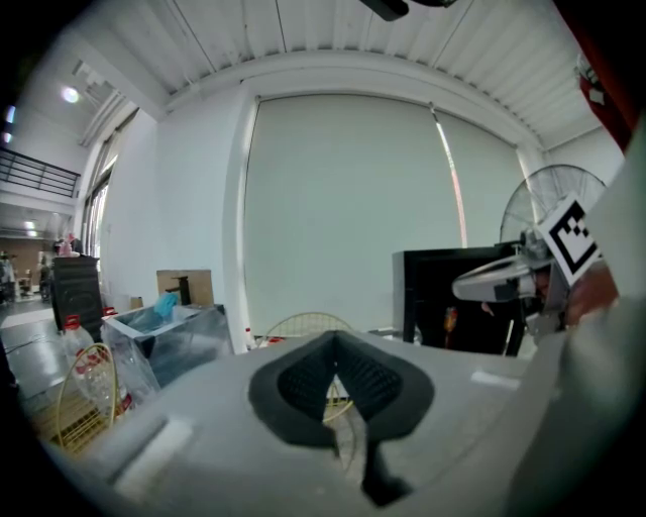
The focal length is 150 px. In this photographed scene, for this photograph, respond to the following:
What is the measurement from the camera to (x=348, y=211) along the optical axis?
103.3cm

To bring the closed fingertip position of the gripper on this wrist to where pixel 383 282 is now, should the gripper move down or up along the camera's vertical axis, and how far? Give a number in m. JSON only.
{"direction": "down", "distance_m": 0.138}

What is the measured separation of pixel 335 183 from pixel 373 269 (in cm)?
67.0

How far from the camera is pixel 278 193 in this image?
103.7cm

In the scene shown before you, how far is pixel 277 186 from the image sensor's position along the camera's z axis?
1.039 metres

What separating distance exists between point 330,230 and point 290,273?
402 millimetres

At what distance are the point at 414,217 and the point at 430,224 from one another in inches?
6.01

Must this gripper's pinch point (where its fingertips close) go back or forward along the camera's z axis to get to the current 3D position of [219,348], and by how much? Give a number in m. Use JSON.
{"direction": "forward", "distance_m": 0.542}

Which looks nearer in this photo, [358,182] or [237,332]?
[237,332]

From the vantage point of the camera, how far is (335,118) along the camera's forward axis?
1.063m

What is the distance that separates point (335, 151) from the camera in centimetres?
104.9

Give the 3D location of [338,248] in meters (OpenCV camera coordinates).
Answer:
(0.062, -0.041, 1.025)

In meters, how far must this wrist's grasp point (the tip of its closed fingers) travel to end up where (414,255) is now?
0.387

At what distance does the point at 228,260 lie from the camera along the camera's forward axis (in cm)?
86.4

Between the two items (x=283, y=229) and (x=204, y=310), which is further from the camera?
(x=283, y=229)

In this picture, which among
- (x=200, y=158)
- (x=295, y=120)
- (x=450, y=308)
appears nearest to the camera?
(x=450, y=308)

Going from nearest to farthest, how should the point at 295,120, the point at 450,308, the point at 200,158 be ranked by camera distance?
the point at 450,308 < the point at 200,158 < the point at 295,120

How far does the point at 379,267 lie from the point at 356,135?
1.075 metres

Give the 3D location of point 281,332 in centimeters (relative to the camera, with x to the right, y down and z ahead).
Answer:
(-35.5, 57.3, 102.0)

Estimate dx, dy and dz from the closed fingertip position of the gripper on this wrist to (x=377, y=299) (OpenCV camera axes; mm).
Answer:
(324, 258, 906)

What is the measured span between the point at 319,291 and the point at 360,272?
12.24 inches

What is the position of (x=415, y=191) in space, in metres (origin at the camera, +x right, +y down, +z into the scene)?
(0.673, -0.499, 1.054)

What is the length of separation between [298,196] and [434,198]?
107.9 centimetres

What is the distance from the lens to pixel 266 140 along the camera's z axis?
3.451ft

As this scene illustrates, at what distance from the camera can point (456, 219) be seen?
1.057m

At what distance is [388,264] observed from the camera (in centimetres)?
102.5
